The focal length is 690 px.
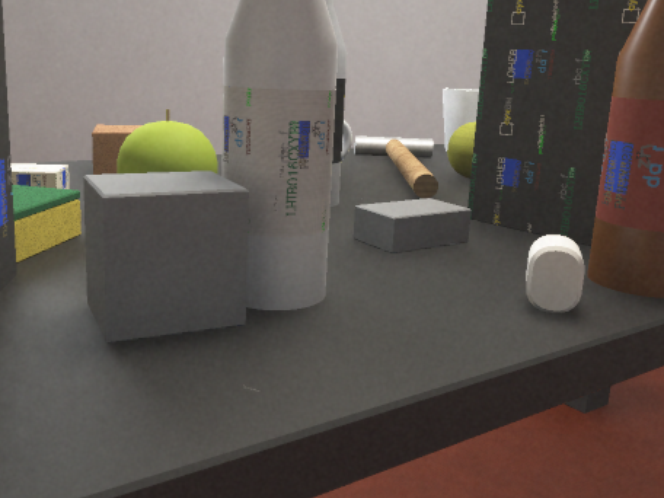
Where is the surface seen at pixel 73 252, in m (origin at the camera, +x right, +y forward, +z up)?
(-0.171, 0.448, -0.002)

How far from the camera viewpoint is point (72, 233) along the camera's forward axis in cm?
47.5

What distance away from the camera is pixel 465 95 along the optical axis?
3.378 feet

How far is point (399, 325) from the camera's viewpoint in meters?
0.35

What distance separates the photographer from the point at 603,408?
190.1cm

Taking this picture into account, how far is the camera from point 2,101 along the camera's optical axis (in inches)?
14.19

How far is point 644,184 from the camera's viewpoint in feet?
1.35

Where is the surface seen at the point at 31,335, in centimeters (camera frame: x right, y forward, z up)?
(-14.0, 31.5, -4.0)

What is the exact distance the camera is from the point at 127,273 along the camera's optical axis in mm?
306

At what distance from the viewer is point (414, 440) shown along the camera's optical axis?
28.6 cm

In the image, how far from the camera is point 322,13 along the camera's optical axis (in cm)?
34.2

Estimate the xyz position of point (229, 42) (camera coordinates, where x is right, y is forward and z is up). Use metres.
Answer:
(-0.052, 0.342, 0.104)
